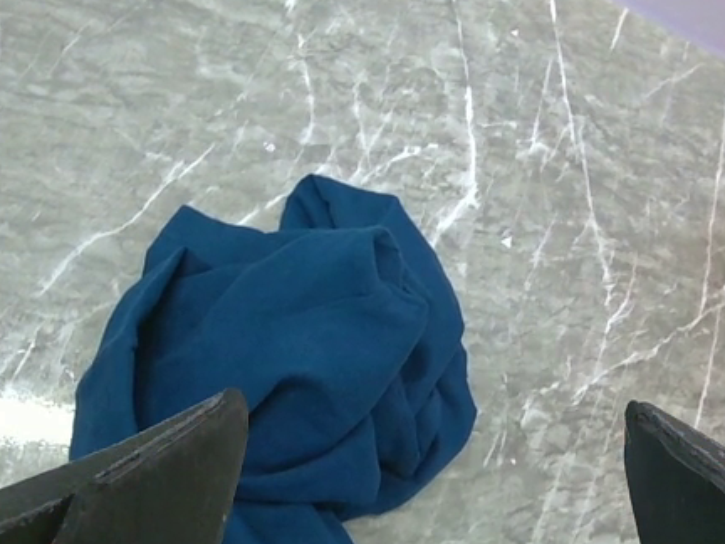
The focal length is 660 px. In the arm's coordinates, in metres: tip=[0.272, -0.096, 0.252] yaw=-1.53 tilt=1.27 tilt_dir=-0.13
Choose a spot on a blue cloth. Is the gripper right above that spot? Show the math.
Blue cloth: pixel (329, 314)
Spot straight below the gripper: (268, 483)
Offset right in the picture ≈ 0.015 m
Offset up in the picture ≈ 0.072 m
Picture right, in the arm's axes = (cos(yaw), sin(yaw)) = (cos(-1.53), sin(-1.53)) = (0.041, -0.999)
Picture up, in the arm's axes = (-sin(yaw), cos(yaw)) = (0.999, 0.041)
Move = offset right · picture right + offset up · picture up = 0.015 · (0.041, -0.999) + 0.072 · (0.999, 0.041) = (0.073, -0.012) m
New position = tip + move = (0.272, -0.096) + (0.073, -0.012) = (0.345, -0.108) m
Distance to move = √(0.073² + (-0.012)²) = 0.074 m
Lined up (within 0.02 m)? 0.074 ≥ 0.02, so no
